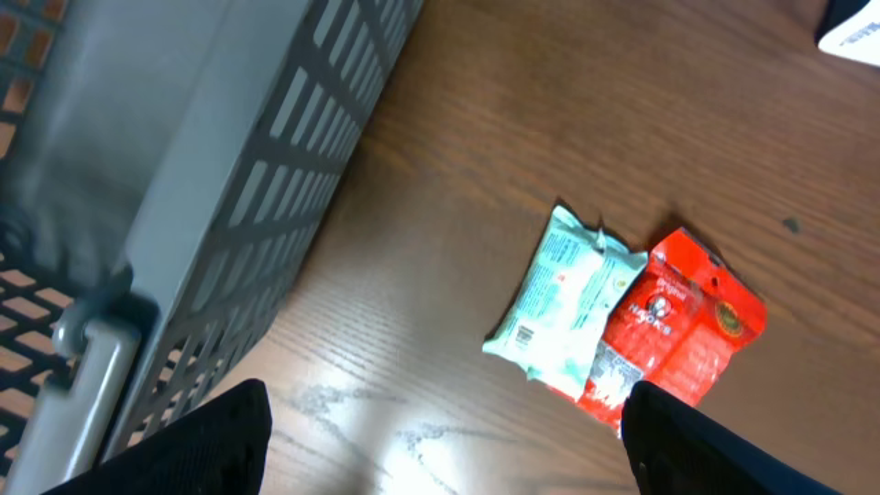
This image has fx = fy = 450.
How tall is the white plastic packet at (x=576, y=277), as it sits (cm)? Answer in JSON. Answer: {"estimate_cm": 3.1}
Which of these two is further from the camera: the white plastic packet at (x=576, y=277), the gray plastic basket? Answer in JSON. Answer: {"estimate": "white plastic packet"}
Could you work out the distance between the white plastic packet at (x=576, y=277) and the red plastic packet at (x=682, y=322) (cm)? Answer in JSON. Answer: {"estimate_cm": 8.5}
